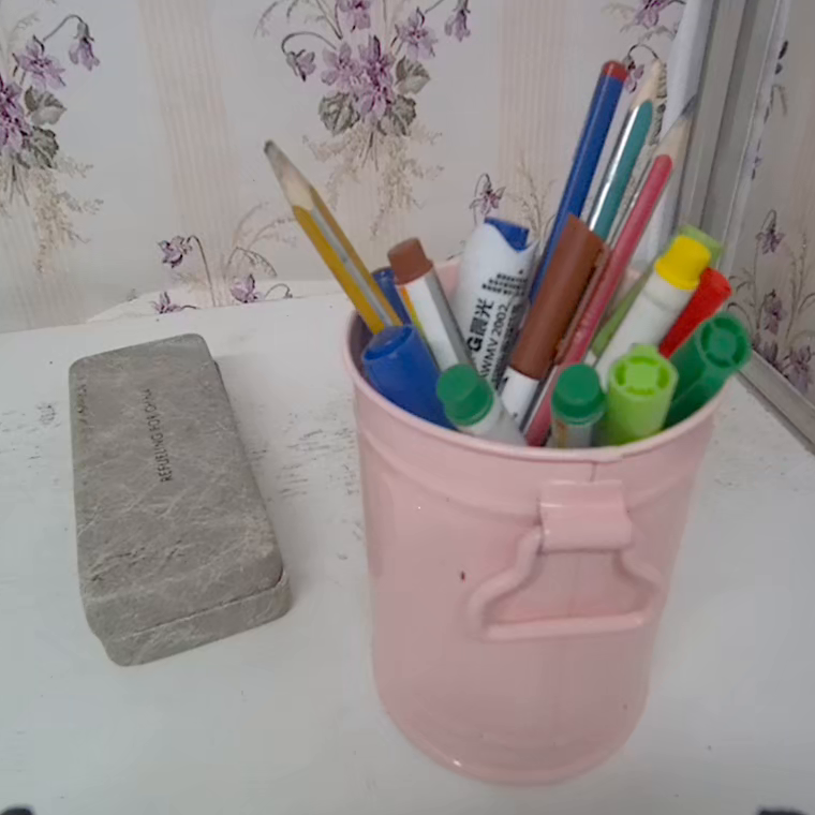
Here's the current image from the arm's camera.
Which way could the pink cup slide in the image and risk hitting the grey block near [180, 568], left or right? Answer in JSON. Answer: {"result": "left"}
Suppose the pink cup and the grey block near [180, 568] were aligned directly in front of the lens, one behind the other. Which would hide the other, the grey block near [180, 568] or the pink cup? Answer in JSON. Answer: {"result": "the pink cup"}
If the grey block near [180, 568] were knocked straight sideways toward the farther of the photo's left and right edges, which edge would it head for, right or left? Answer in JSON. Answer: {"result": "right"}
